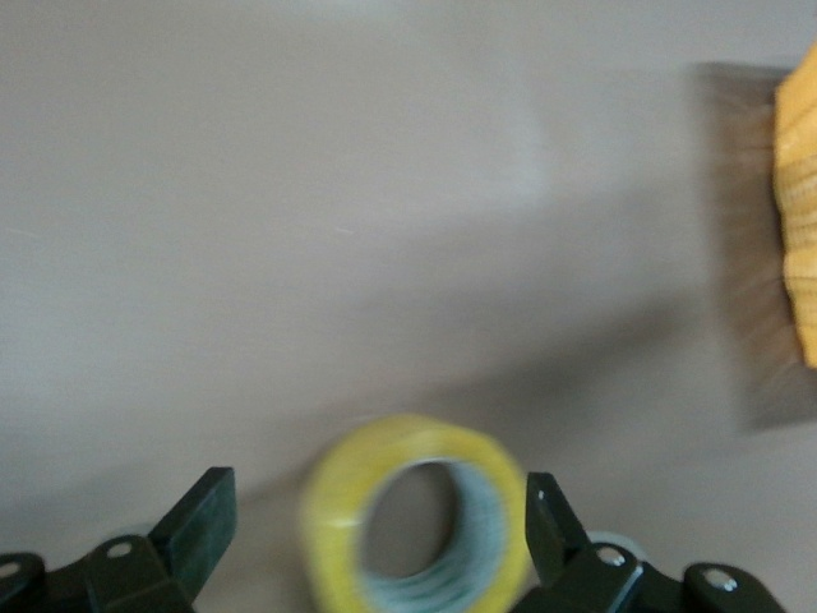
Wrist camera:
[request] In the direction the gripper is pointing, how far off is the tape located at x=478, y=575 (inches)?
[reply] roughly 3.7 inches
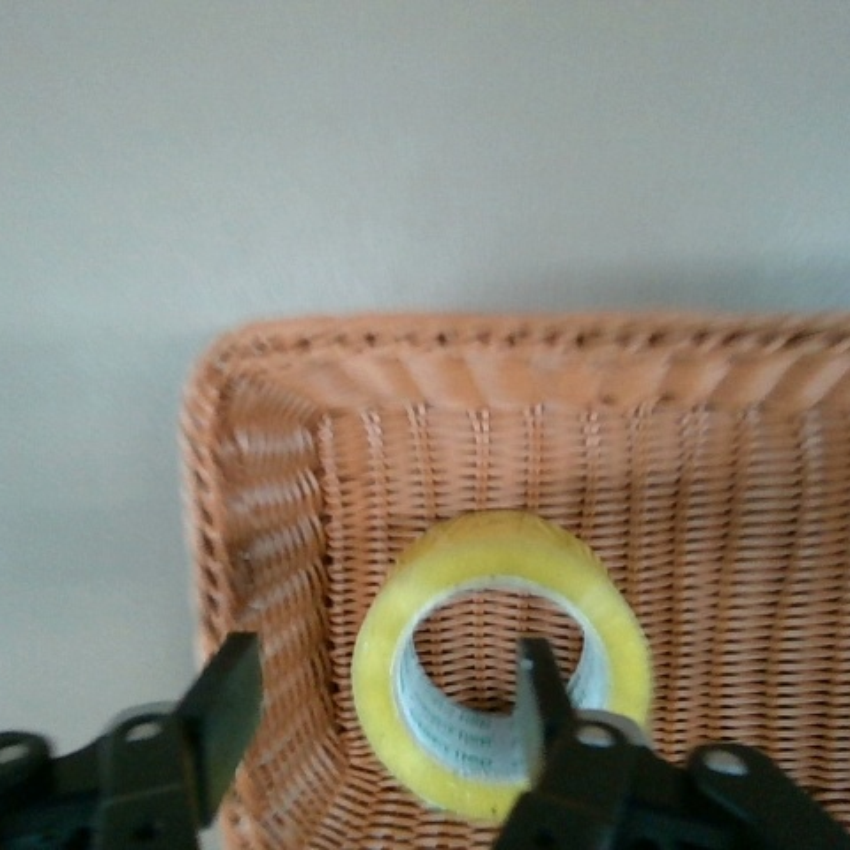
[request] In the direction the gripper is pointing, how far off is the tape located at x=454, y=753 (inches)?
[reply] roughly 4.0 inches
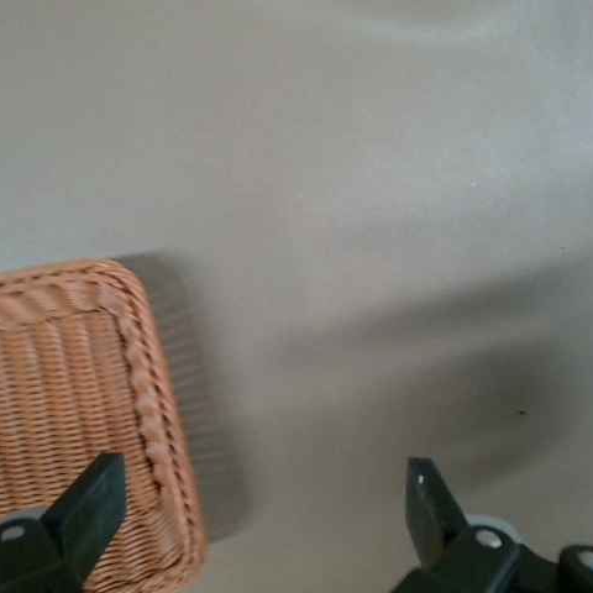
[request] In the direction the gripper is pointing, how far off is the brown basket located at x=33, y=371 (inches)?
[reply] roughly 8.1 inches
